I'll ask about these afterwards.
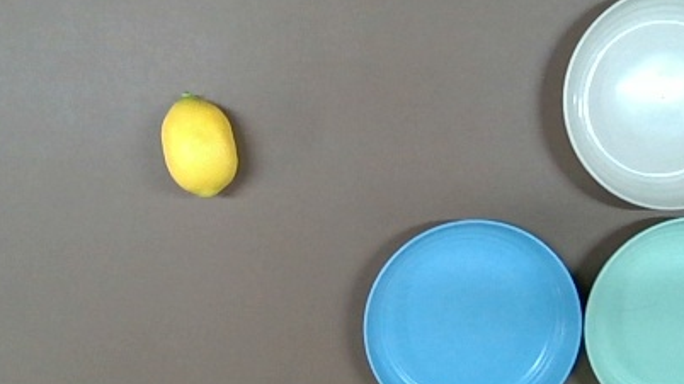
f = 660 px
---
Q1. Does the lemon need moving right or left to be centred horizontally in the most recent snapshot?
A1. right

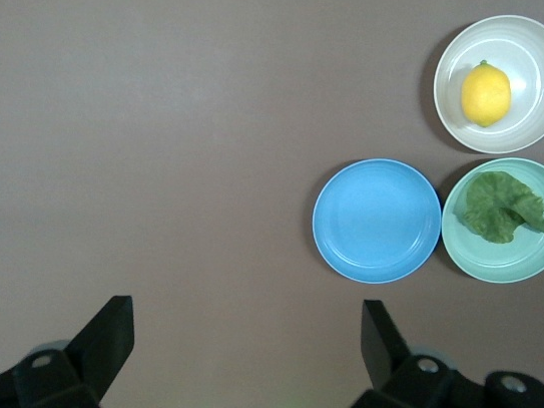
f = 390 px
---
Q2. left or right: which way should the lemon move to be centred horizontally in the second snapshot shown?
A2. left

